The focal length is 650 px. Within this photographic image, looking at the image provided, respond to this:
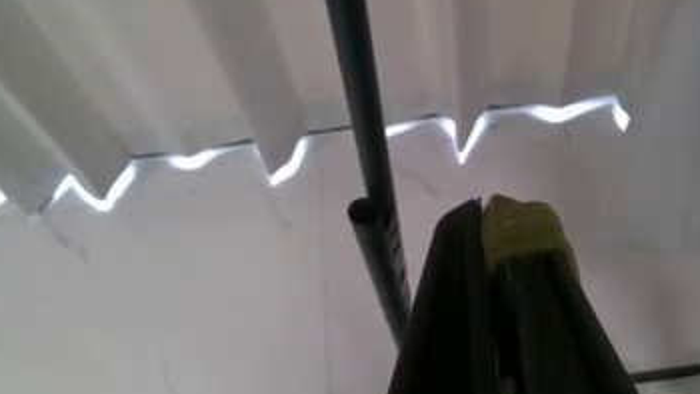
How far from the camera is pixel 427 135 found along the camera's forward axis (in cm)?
147.5

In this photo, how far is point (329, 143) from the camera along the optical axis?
1.511m

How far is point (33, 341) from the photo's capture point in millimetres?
1357

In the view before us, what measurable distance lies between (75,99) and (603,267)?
3.617 ft

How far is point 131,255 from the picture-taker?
1430 millimetres

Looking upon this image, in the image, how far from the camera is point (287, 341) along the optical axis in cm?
125.9

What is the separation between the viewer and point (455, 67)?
4.210ft

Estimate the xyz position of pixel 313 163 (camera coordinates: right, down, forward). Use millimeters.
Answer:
(-78, -72, 1486)

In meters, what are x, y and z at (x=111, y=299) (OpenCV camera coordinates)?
(-0.482, 0.212, 1.378)

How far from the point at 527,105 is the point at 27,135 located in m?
1.060

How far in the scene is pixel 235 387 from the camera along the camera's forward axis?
1.226 meters

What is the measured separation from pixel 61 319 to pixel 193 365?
31.1cm

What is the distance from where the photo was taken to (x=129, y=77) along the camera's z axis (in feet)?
4.415

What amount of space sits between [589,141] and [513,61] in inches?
9.84

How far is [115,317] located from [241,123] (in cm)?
47.9

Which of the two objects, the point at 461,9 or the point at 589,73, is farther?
the point at 589,73

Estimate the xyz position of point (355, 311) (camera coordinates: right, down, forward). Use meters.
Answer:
(0.012, 0.225, 1.269)

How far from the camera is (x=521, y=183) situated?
4.481 feet

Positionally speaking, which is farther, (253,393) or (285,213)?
(285,213)

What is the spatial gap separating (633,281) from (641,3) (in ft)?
1.772
